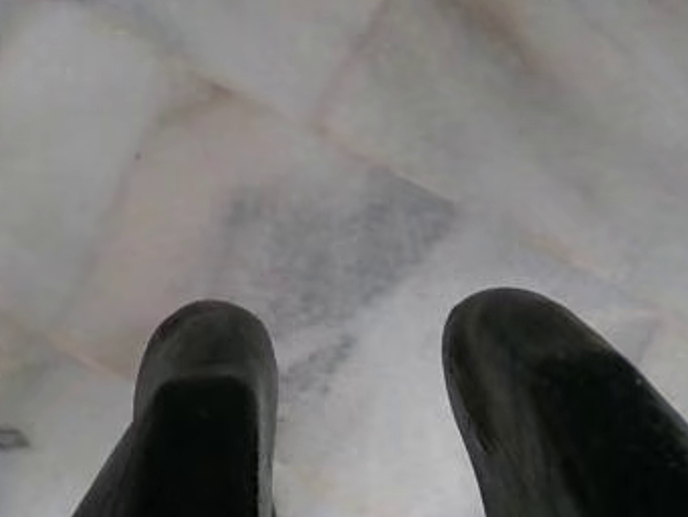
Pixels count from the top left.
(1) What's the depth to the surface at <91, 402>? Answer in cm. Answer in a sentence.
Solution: From the lens, the surface at <91, 402> is about 62.7 centimeters away.
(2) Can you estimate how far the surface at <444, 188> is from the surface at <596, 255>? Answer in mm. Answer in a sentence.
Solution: Taking depth into account, the surface at <596, 255> and the surface at <444, 188> are 129 millimeters apart.
